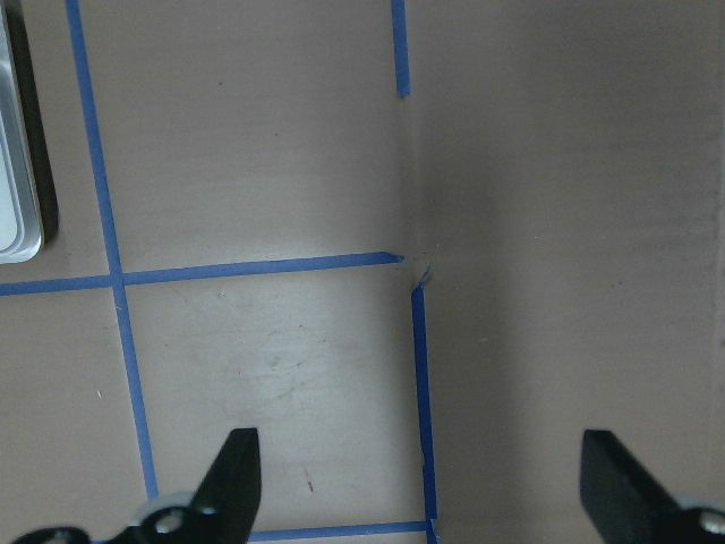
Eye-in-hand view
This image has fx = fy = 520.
Prompt: Less than 10 in from the camera: is that where the surface at <428, 304> is?
Response: No.

Prompt: how far past the surface at <356, 28> is the surface at <508, 485>, depth-wise
(in inches) Use a full sentence.
Response: The extra depth of the surface at <508, 485> over the surface at <356, 28> is 2.3 in.

Prompt: Looking at this photo, what's the depth of the surface at <594, 161>? (in inches) Use a full sentence.
Response: The photo places the surface at <594, 161> at a depth of 15.7 in.

Prompt: What distance is the surface at <47, 291> from the camera at? (in inches) Use a full sentence.
Response: The surface at <47, 291> is at a depth of 16.3 in.

Prompt: Judge whether the surface at <73, 162> lies more than 9 in away from the camera.
Response: Yes.

Prompt: Would the surface at <326, 490> be more than 30 in from the camera in this shot?
Response: No.

Prompt: Could you work out the distance between the surface at <73, 162> and the surface at <428, 304>? (in inches) Use a full sentence.
Response: The straight-line distance between the surface at <73, 162> and the surface at <428, 304> is 11.6 in.

